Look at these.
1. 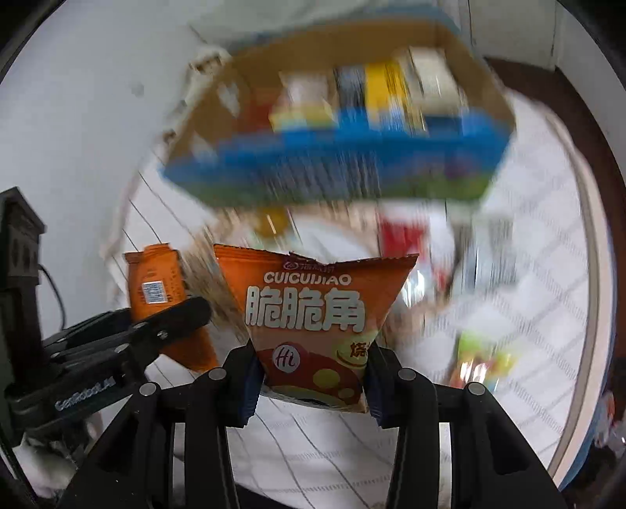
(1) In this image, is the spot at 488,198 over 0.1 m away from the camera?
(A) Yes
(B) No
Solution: A
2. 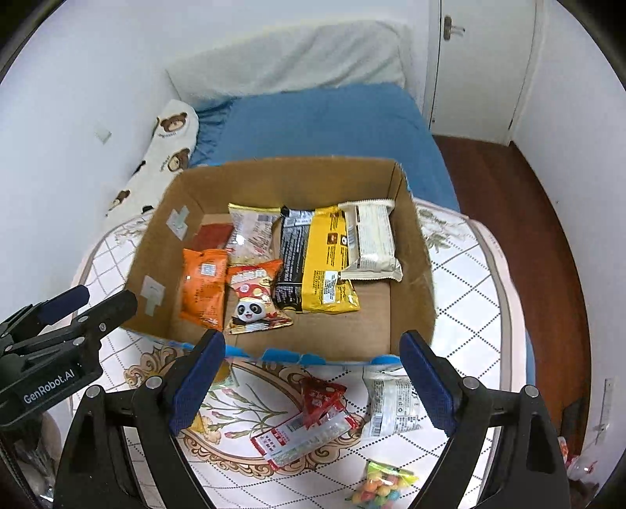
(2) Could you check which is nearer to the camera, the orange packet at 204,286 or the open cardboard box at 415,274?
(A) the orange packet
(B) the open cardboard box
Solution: B
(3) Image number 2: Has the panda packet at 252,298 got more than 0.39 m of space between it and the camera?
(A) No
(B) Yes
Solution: A
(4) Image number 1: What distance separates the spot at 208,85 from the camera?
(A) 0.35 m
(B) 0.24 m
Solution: B
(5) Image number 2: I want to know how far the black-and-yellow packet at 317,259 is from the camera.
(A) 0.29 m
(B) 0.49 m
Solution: A
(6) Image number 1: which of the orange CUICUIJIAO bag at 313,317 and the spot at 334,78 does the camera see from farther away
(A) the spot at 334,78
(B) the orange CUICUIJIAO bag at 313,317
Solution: A
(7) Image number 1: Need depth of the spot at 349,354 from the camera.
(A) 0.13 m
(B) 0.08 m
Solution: B
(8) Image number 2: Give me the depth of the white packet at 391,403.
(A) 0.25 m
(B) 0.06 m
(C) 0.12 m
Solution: A
